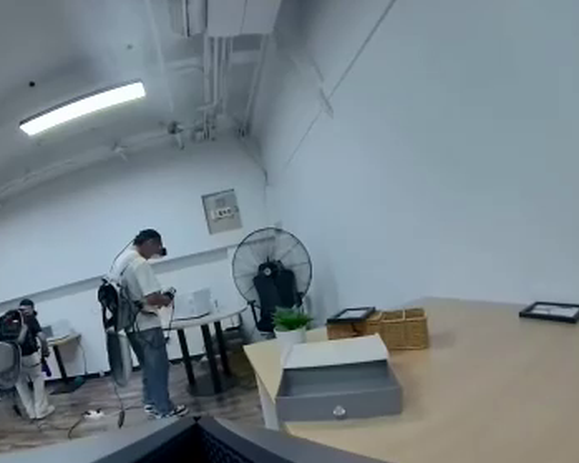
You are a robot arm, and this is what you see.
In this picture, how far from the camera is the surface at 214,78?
About 98.1 in.
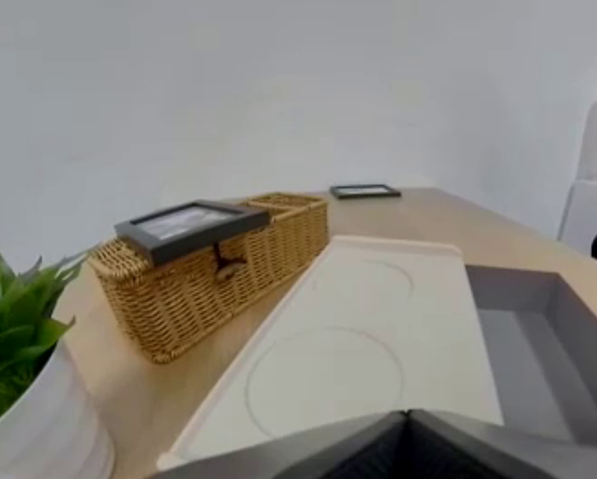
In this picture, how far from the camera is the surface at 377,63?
About 32.1 in.
